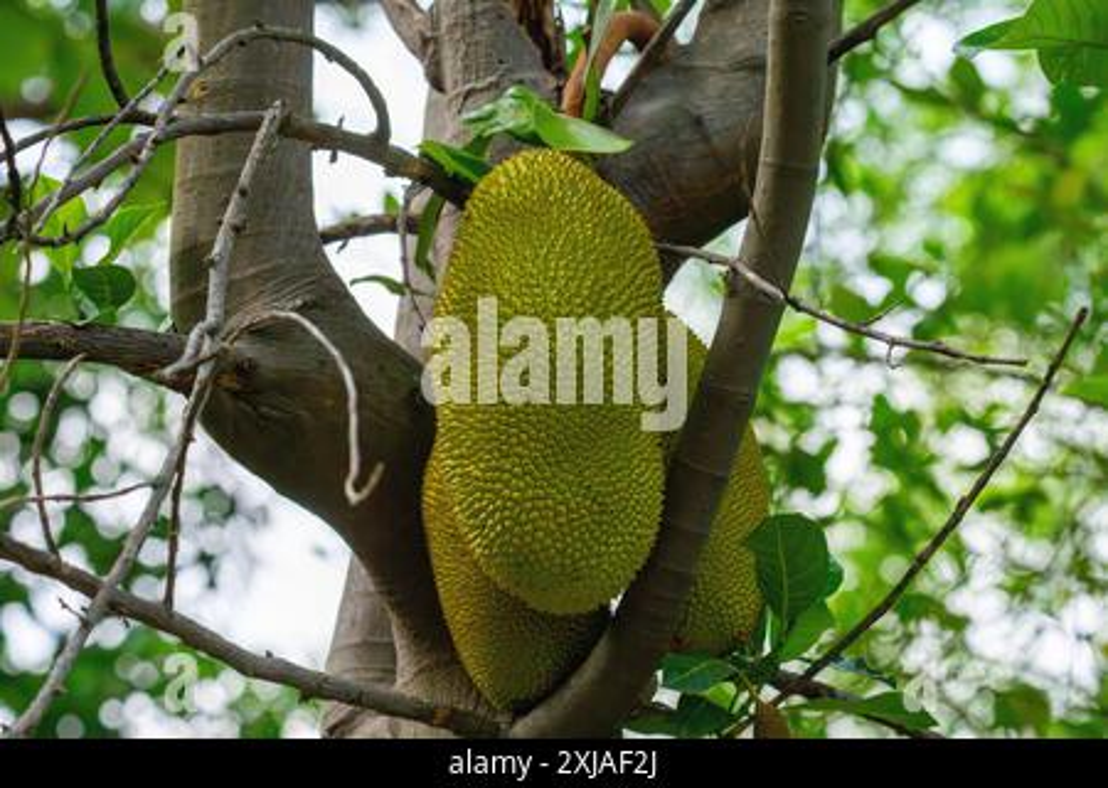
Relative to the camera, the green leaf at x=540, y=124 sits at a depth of 227 centimetres.
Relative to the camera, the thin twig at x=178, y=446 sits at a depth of 185 centimetres.
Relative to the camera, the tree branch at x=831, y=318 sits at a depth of 204 centimetres.
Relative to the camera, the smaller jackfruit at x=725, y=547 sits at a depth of 240 centimetres.
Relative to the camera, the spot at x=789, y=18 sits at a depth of 209 centimetres.
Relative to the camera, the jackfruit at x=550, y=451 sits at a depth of 223 centimetres.
